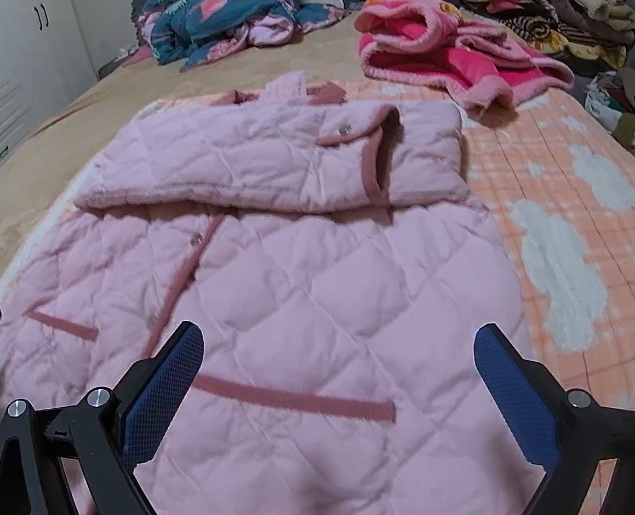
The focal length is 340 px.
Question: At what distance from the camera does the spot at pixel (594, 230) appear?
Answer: The camera is 271 millimetres from the spot at pixel (594, 230).

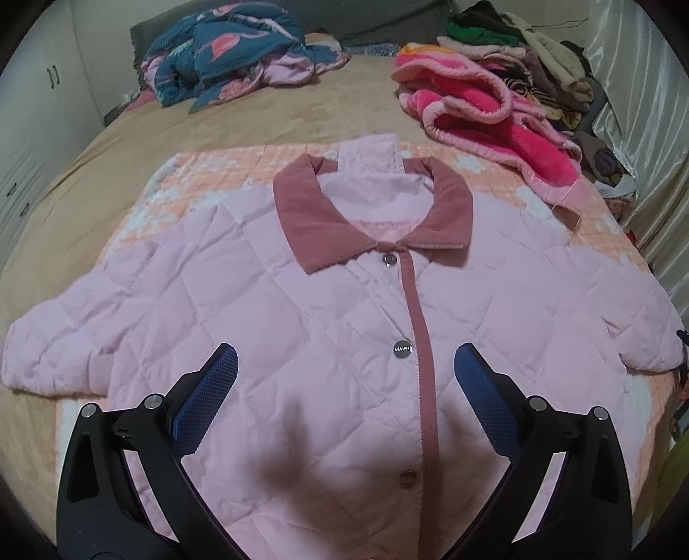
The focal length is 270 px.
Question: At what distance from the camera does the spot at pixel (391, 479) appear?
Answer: The camera is 140 millimetres from the spot at pixel (391, 479).

